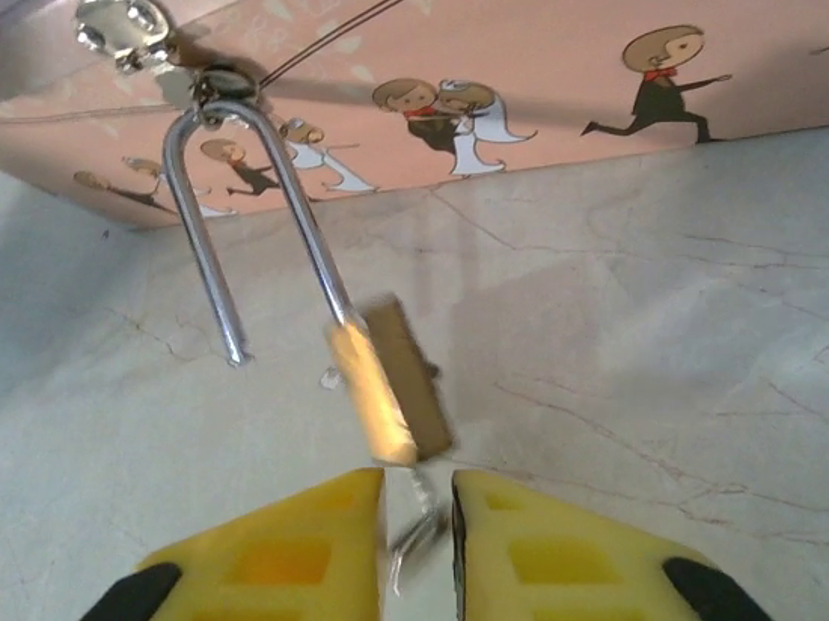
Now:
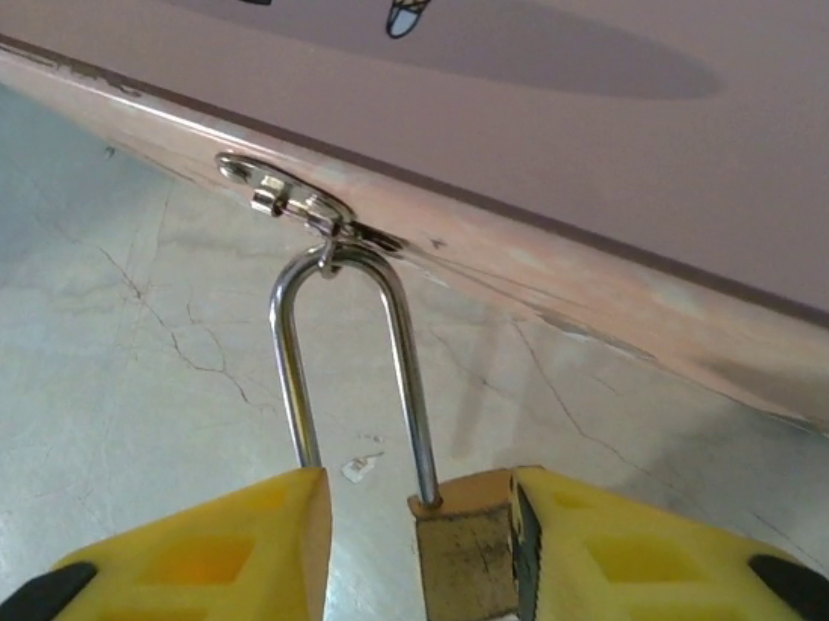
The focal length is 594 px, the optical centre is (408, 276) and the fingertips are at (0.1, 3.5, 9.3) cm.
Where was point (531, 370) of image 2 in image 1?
[456, 221]
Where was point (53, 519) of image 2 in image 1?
[88, 551]
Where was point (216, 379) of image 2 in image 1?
[205, 361]
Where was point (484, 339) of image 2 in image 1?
[412, 218]
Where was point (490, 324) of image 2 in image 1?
[414, 204]
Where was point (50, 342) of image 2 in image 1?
[74, 399]
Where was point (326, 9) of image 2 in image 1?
out of view
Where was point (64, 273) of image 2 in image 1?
[80, 340]
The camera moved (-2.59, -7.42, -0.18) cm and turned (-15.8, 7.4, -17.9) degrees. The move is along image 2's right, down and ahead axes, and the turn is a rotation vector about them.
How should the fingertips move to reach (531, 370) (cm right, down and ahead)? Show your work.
Same point in image 1: (456, 221)
Lens distortion: small
Without the rotation = (456, 221) rotated by (15.8, -7.4, 17.9) degrees = (423, 57)
Disparity in y = 57 - 370 = -313 px
Pixels from centre = 57 - 276 = -219 px
Depth = (focal length · move down - pixels from centre · move ahead) / disparity = (594 · (-7.42) - (-219) · (-0.18)) / (-313) = (-4407.48 - 39.42) / (-313) = -4446.9 / (-313) = 14.2 cm
Right of the camera = (x - centre x) · depth / focal length = (531 - 408) · 14.2 / 594 = 2.9 cm
Down from the camera = (y - centre y) · depth / focal length = (370 - 276) · 14.2 / 594 = 2.2 cm
Offset = (right, down, depth) - fingertips = (2.9, 2.2, 14.2) - (0.1, 3.5, 9.3) = (2.8, -1.3, 4.9) cm
Between the fingers? no
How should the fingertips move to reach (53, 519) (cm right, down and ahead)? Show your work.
Same point in image 1: (88, 551)
Lens distortion: small
Without the rotation = (88, 551) rotated by (15.8, -7.4, 17.9) degrees = (-41, 266)
Disparity in y = 266 - 519 = -253 px
Pixels from centre = 266 - 276 = -10 px
Depth = (focal length · move down - pixels from centre · move ahead) / disparity = (594 · (-7.42) - (-10) · (-0.18)) / (-253) = (-4407.48 - 1.8) / (-253) = -4409.28 / (-253) = 17.4 cm
Right of the camera = (x - centre x) · depth / focal length = (53 - 408) · 17.4 / 594 = -10.4 cm
Down from the camera = (y - centre y) · depth / focal length = (519 - 276) · 17.4 / 594 = 7.1 cm
Offset = (right, down, depth) - fingertips = (-10.4, 7.1, 17.4) - (0.1, 3.5, 9.3) = (-10.5, 3.6, 8.1) cm
Between the fingers? no
